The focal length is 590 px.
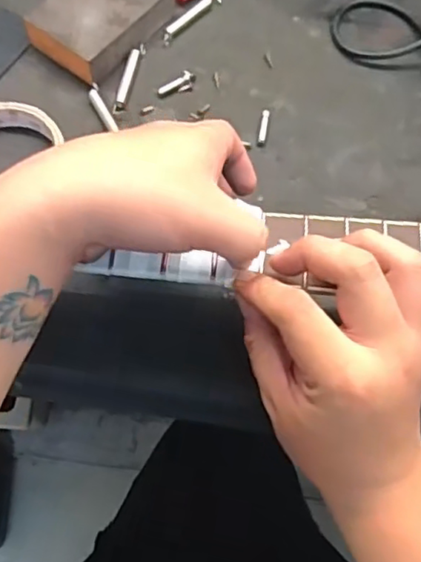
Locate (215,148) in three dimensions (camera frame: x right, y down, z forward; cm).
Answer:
(0.3, -6.9, 32.1)

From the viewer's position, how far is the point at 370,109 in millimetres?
472

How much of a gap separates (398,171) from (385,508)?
249mm

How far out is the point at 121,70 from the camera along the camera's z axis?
1.580 ft

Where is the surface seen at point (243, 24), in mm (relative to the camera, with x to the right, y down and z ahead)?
(27, -209, 511)

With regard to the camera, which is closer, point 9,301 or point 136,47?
point 9,301

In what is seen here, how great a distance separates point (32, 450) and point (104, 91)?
2.576 feet

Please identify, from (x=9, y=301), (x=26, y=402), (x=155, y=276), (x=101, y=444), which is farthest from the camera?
(x=101, y=444)

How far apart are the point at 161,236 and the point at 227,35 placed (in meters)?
0.283

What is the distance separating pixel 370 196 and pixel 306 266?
0.160 m

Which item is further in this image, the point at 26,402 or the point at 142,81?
the point at 26,402

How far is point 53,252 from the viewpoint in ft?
0.893

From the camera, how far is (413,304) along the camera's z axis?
300 mm

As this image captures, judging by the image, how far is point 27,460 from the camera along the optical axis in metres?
1.056

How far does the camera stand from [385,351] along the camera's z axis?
286 millimetres

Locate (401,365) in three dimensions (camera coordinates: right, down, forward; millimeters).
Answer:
(95, 43, 291)

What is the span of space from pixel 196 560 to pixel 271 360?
1.027 feet

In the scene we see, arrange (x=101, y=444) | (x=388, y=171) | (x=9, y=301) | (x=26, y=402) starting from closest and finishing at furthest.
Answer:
(x=9, y=301) → (x=388, y=171) → (x=26, y=402) → (x=101, y=444)

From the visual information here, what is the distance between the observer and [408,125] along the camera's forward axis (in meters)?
0.467

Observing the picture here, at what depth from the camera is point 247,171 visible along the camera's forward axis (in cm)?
38.4

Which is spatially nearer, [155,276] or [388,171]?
[155,276]

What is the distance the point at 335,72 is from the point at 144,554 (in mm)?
456

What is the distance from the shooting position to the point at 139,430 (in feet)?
3.607
